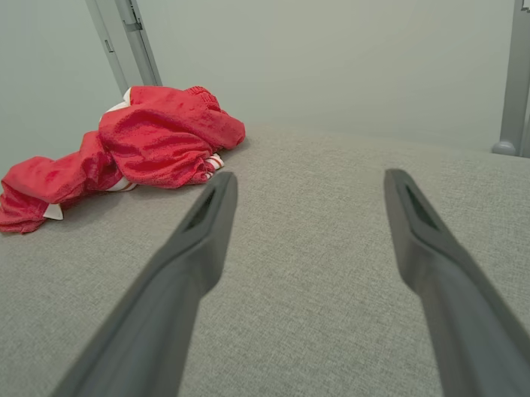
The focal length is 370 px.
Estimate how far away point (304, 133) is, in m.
0.511
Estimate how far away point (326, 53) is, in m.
0.797
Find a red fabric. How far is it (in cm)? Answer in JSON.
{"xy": [157, 137], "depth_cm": 41.4}
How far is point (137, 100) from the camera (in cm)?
45.7
